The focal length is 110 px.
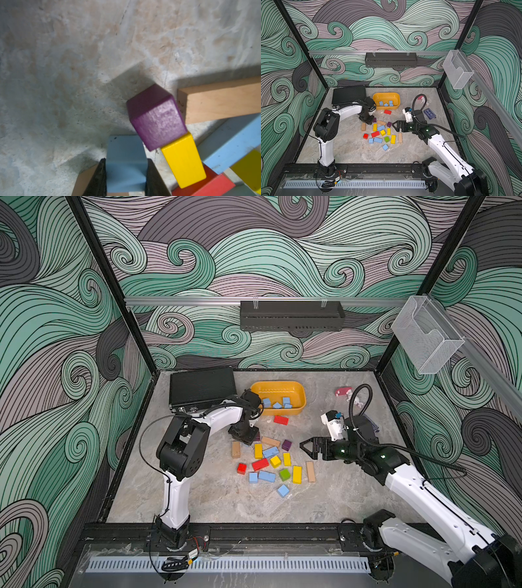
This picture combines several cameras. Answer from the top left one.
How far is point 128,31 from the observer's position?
77 mm

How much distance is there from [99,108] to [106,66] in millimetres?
33

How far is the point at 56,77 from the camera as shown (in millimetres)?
81

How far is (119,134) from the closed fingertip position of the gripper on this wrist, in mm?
22

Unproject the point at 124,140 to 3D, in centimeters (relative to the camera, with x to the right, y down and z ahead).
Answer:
(-0.5, 3.5, 9.6)

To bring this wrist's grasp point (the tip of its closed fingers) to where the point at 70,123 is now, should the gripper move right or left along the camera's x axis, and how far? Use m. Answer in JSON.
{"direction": "left", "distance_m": 0.048}

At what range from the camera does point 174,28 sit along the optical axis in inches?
3.14

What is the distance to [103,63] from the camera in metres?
0.08

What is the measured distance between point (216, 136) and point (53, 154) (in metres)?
0.16

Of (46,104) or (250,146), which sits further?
(250,146)

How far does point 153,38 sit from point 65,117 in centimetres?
9.2

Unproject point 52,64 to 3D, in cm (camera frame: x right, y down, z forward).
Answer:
(-5.7, -2.3, 7.7)

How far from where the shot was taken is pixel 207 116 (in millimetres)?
91

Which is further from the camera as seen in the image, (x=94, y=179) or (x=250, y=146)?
(x=250, y=146)

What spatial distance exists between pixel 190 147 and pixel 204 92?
4.8 cm

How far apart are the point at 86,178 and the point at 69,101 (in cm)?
7.2

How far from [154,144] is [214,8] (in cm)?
9.6

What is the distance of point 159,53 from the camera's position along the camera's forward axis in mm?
84

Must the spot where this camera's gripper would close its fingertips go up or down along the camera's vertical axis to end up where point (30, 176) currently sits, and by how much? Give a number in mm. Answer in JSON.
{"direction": "down", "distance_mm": 26}

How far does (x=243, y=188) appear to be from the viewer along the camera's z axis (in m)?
0.14

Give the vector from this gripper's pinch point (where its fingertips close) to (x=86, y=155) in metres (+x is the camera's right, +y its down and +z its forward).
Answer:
(-0.040, 0.002, 0.014)

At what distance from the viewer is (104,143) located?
10.5 cm

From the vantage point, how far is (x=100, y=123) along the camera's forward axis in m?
0.10

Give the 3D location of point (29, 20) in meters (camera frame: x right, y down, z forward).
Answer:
(-0.065, -0.046, 0.068)
